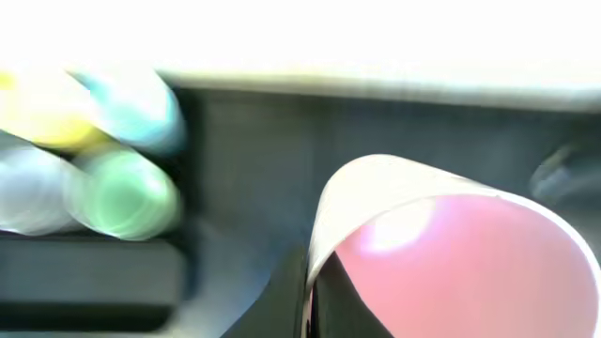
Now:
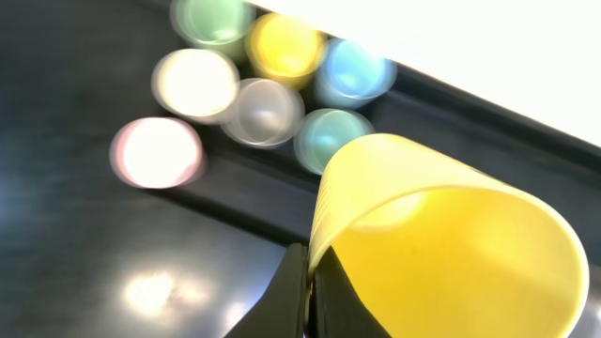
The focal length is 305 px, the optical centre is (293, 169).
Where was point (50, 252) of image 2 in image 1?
out of view
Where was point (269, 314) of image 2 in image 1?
on the gripper
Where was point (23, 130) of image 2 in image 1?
out of view
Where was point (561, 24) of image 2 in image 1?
out of view
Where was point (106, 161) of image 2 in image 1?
out of view
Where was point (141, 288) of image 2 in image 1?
out of view
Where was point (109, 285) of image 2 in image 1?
out of view
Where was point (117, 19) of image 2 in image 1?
out of view
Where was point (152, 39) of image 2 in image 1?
out of view
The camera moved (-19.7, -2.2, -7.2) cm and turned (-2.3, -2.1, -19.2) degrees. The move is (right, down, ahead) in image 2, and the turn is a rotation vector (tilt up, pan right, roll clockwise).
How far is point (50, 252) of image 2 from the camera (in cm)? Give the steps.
Match in image 1: out of view, so can't triangulate
Estimated depth ≈ 37.4 cm
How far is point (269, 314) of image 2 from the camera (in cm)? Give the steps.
Match in image 1: it moves with the camera, so can't triangulate
Estimated depth ≈ 6.3 cm
